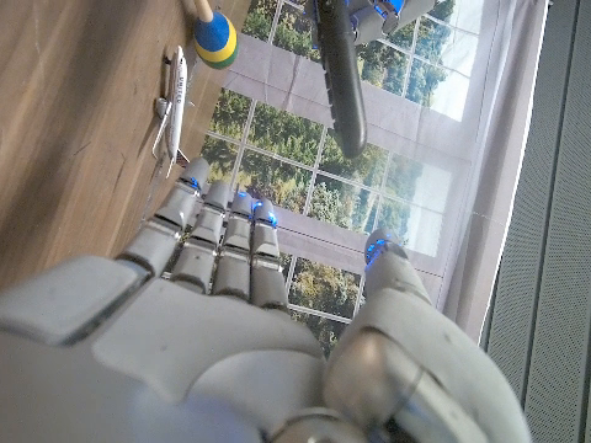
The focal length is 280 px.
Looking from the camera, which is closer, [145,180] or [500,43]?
[145,180]

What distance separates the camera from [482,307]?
0.773 metres

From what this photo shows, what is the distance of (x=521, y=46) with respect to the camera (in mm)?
893

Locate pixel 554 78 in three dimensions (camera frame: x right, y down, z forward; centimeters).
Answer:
(113.8, -58.3, 131.7)

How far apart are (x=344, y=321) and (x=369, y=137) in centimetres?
45.5

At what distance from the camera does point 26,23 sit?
0.389ft

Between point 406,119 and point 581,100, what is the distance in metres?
1.068

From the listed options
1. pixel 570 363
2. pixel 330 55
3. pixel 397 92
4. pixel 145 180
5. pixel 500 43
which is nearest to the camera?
pixel 330 55

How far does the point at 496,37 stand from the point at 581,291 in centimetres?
93.1

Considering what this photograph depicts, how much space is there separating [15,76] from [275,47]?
27.60 inches

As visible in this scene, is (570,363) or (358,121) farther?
(570,363)

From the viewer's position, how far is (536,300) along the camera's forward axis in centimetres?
123.9

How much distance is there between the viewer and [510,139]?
82.5cm

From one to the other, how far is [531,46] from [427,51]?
32.3 centimetres

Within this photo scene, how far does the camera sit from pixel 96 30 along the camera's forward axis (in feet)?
0.545

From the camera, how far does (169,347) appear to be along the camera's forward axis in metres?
0.057

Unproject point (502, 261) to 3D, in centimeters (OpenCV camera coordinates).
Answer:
(98.7, 17.9, 138.4)

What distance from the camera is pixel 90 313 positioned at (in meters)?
0.057

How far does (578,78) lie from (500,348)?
1.151m

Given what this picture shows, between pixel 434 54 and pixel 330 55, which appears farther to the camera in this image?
pixel 434 54

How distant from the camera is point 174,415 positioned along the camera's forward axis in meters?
0.048

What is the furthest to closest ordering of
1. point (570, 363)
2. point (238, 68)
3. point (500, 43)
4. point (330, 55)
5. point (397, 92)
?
point (570, 363) > point (500, 43) > point (397, 92) > point (238, 68) > point (330, 55)

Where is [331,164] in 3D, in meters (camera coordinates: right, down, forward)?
(0.091, -0.137, 0.728)
